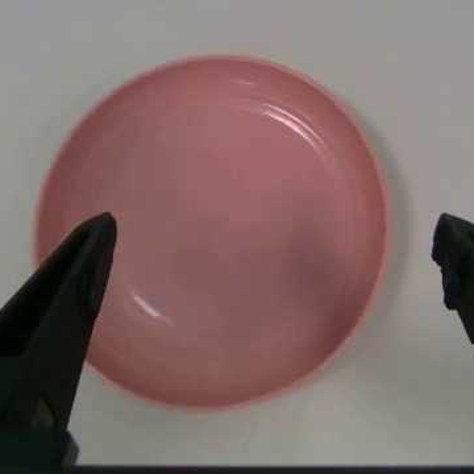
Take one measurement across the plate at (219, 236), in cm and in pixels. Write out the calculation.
Physical size ≈ 17.2 cm
Opposite edges: (135, 78), (297, 382)
Apparent size = √((297 - 135)² + (382 - 78)²) = 344 px
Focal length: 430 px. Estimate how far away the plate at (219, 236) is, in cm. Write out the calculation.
Distance = focal length · physical size / apparent size = 430 · 17.2 / 344 = 21.5 cm
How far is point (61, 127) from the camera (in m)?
0.247
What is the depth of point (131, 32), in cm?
25.0
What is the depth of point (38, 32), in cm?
26.2
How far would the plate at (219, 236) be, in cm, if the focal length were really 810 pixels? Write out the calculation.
Distance = focal length · physical size / apparent size = 810 · 17.2 / 344 = 40.5 cm
